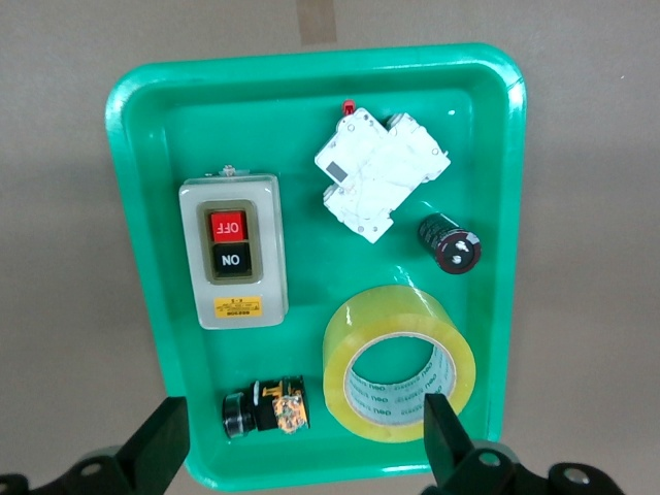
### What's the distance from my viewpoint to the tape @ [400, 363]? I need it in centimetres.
roughly 34 cm

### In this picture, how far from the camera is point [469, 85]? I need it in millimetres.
roughly 257 mm

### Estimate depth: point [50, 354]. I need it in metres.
roughly 0.32 m

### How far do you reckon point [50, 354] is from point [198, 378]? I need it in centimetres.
roughly 12 cm

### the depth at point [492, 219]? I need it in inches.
roughly 11 in

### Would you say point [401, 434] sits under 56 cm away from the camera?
yes

